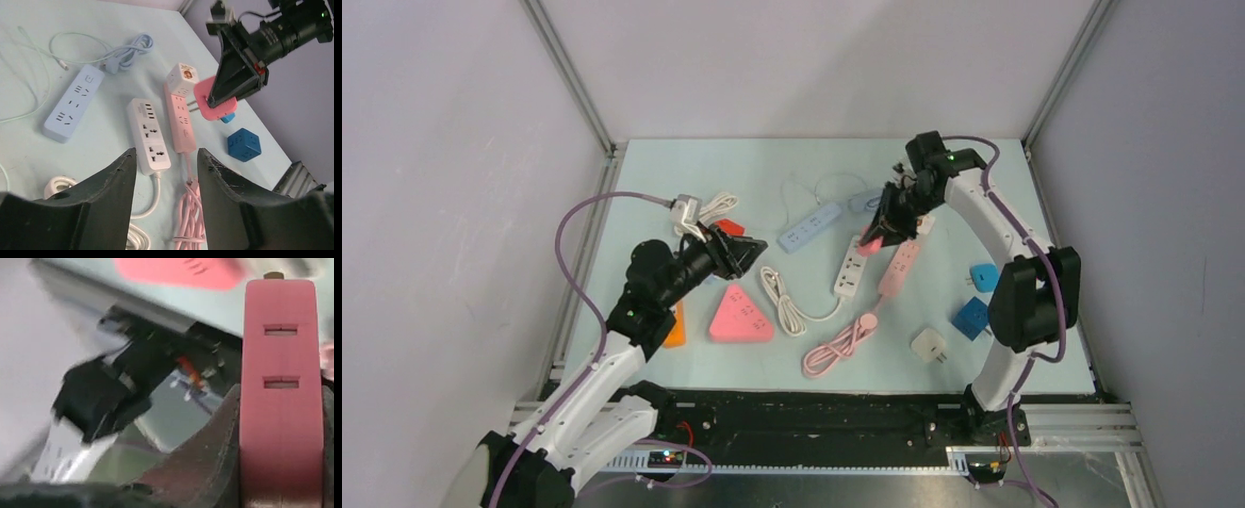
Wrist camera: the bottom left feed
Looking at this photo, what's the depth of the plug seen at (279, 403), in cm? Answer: 10.0 centimeters.
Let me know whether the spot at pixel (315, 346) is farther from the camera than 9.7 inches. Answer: No.
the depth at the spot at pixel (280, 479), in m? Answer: 0.097 meters.
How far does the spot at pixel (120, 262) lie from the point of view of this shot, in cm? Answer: 47.4 centimeters.
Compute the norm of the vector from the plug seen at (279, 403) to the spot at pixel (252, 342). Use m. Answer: 0.016 meters.
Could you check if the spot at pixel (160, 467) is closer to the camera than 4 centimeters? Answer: No.
